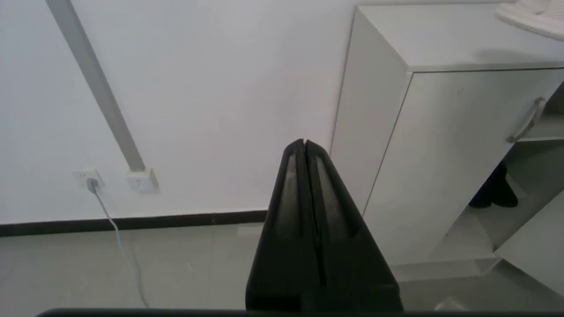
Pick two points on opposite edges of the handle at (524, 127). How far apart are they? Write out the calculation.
Physical span ≈ 9.1 cm
Endpoints: (513, 143), (545, 99)
Span in pixels = √((545 − 513)² + (143 − 99)²) = 54 px
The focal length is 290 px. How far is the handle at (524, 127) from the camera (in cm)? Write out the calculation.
Depth = focal length × physical span ÷ span in pixels = 290 × 9.1 ÷ 54 = 48.9 cm
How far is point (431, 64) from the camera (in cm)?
41.5
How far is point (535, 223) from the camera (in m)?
0.813
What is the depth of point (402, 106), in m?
0.460
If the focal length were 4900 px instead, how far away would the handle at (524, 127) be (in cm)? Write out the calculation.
Depth = focal length × physical span ÷ span in pixels = 4900 × 9.1 ÷ 54 = 825.7 cm
